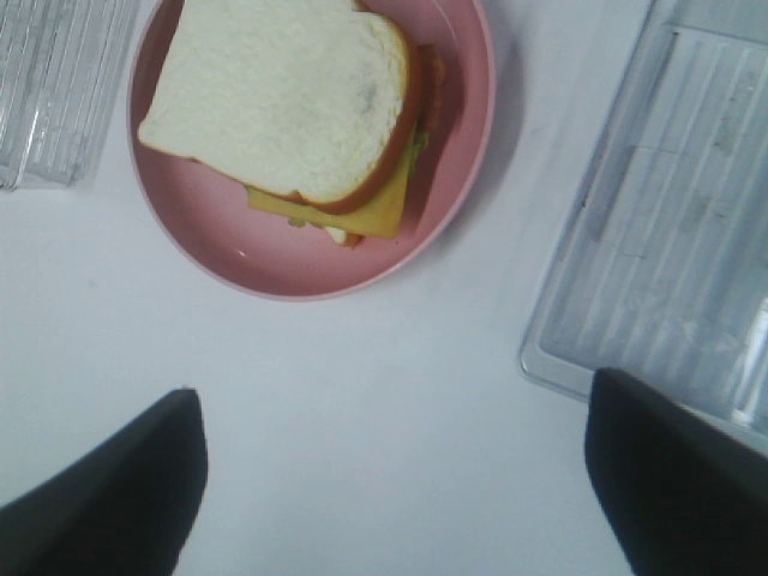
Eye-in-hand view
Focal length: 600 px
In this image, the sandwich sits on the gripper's left.
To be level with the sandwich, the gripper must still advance 8 in.
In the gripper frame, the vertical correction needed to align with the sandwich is 2 in up.
